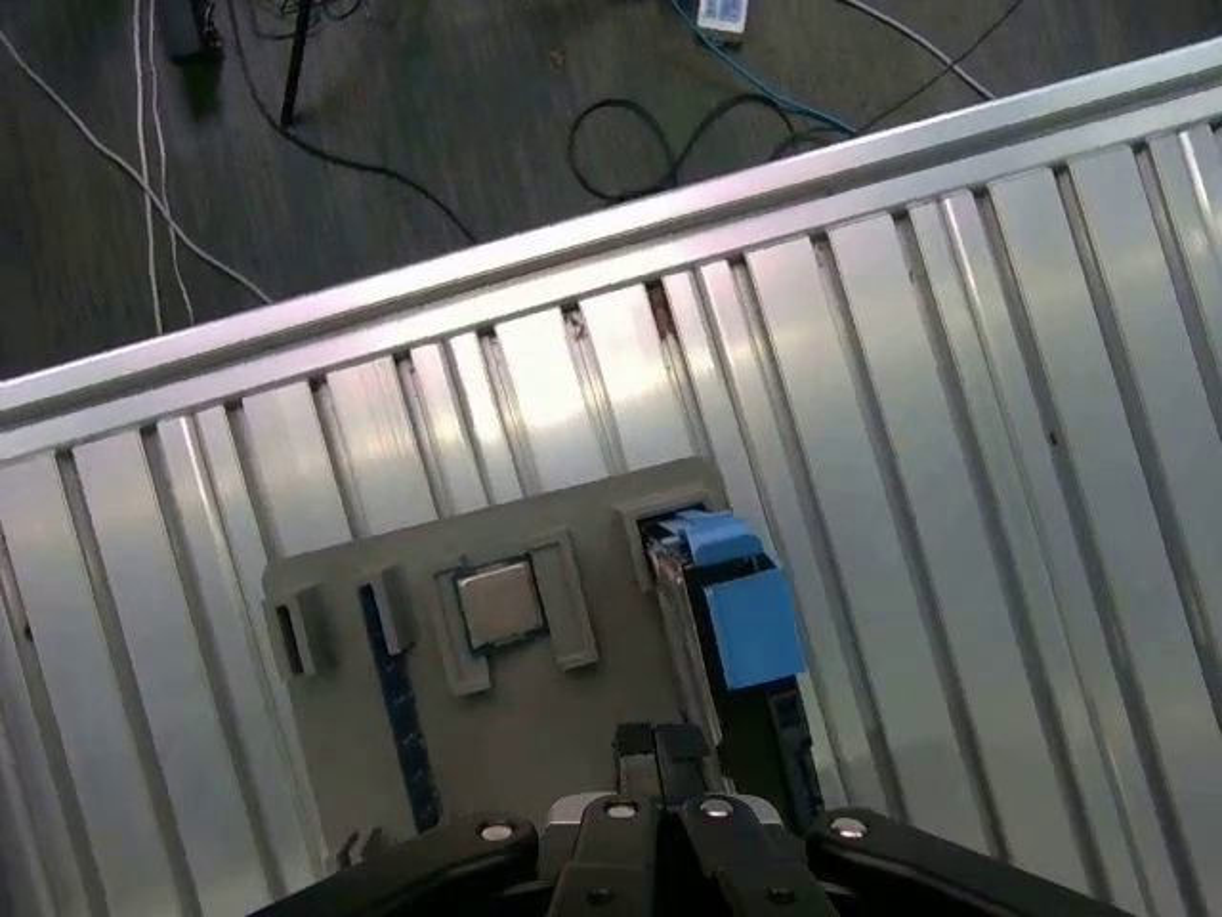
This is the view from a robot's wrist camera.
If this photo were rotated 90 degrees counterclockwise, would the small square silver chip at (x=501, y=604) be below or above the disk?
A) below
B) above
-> A)
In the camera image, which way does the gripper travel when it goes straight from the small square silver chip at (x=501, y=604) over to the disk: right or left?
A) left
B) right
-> B)
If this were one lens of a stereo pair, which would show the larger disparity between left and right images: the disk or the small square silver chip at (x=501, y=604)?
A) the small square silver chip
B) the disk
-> B)
